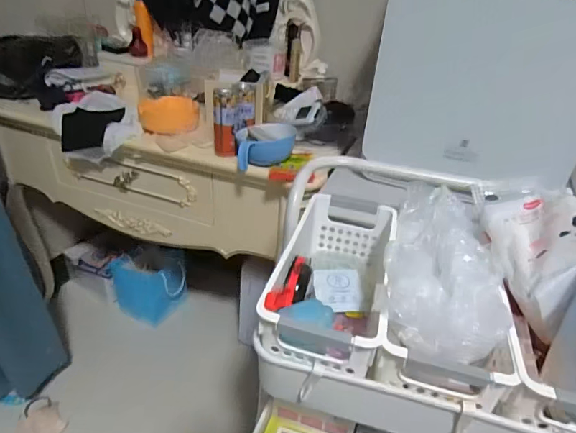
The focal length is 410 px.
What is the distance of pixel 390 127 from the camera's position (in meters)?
0.712

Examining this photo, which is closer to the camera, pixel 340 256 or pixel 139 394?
pixel 340 256

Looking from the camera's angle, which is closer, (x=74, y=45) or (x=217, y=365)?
(x=74, y=45)

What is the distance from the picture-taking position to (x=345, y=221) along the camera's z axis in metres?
0.633

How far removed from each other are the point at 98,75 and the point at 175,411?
1040 mm

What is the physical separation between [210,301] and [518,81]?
1174 millimetres

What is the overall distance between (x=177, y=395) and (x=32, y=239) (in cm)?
68.1

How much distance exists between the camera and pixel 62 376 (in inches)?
45.45

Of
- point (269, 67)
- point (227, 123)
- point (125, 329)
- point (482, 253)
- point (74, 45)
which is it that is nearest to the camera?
point (482, 253)

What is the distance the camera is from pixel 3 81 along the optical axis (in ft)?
3.435

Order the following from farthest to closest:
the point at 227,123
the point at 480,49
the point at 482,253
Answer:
the point at 227,123
the point at 480,49
the point at 482,253

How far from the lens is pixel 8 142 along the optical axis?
1123 mm

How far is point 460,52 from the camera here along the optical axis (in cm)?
63.1

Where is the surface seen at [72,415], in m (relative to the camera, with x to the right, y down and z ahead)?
(-0.572, 0.528, 1.084)

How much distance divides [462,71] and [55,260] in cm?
135.0

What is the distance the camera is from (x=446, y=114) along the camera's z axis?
67.3cm

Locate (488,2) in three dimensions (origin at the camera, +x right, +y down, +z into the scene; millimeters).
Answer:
(287, -306, 584)

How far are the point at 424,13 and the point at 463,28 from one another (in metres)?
0.062

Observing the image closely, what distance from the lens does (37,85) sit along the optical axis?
103.0 cm

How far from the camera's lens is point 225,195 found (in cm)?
91.3

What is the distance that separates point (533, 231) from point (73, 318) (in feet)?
4.679

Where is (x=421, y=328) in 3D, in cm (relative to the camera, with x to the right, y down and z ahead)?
(13.4, 11.2, 40.9)
